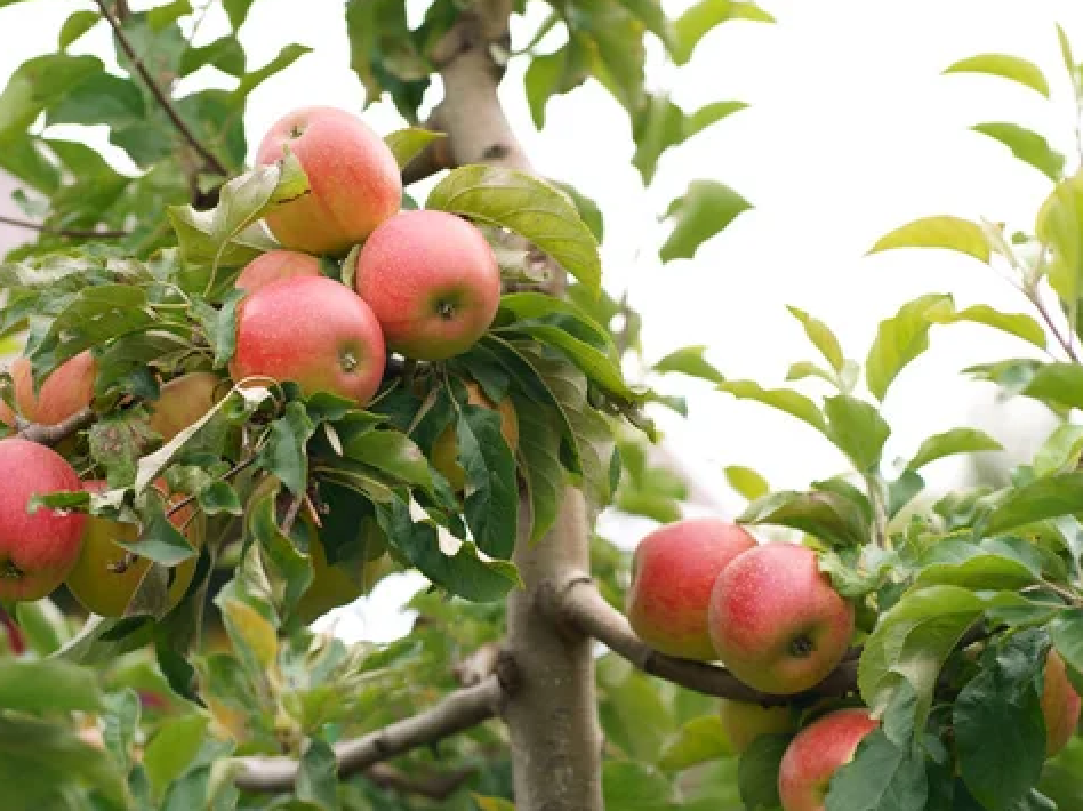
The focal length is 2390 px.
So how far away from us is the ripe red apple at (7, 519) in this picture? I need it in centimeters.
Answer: Estimated at 101.6 centimeters.
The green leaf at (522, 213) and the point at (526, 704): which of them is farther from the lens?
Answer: My answer is the point at (526, 704).
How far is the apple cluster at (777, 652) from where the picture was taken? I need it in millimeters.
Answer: 1190 millimeters, roughly.
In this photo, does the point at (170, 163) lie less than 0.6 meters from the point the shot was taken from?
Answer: No
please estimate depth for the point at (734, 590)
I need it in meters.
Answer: Depth: 1.224 meters.
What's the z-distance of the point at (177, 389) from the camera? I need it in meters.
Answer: That's 1.088 meters.
